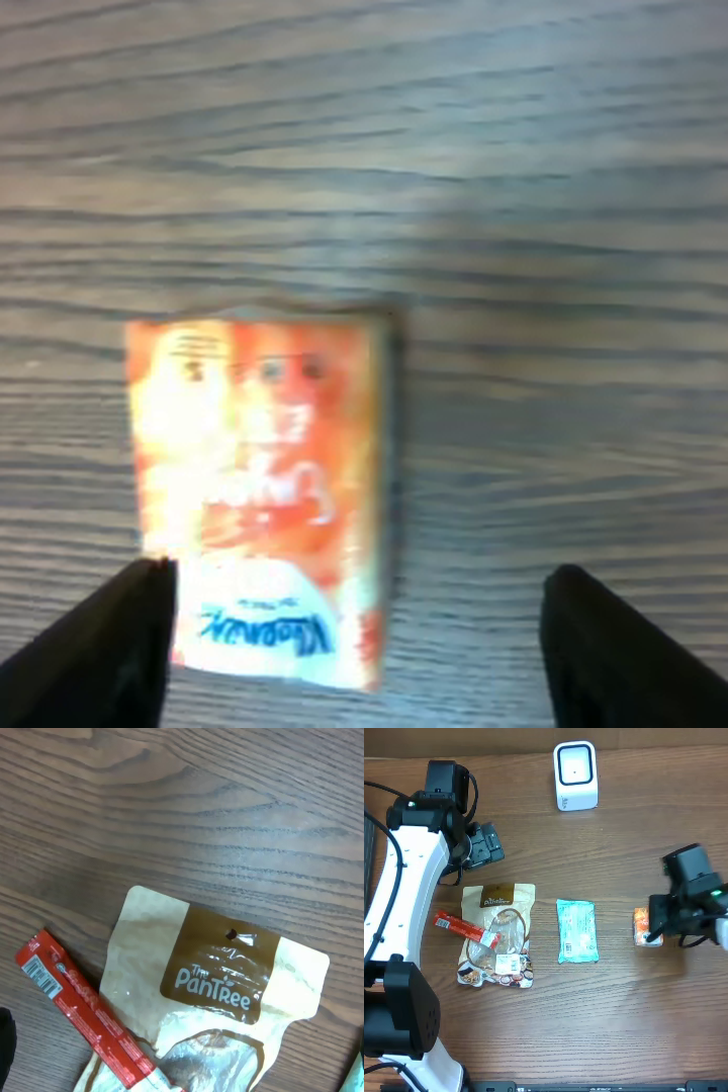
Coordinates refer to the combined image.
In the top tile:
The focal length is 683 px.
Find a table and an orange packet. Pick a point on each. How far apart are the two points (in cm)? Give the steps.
Table: at (645, 223), depth ≈ 14.1 cm
Orange packet: at (259, 496), depth ≈ 13.4 cm
Difference across the image ≈ 9.6 cm
Depth difference = 14.1 - 13.4 = 0.7 cm
Distance = sqrt(difference across the image^2 + depth difference^2) = sqrt(9.6^2 + 0.7^2) = 9.6 cm
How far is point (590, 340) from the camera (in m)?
0.146
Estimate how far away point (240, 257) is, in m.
0.155
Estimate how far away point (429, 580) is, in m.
0.159
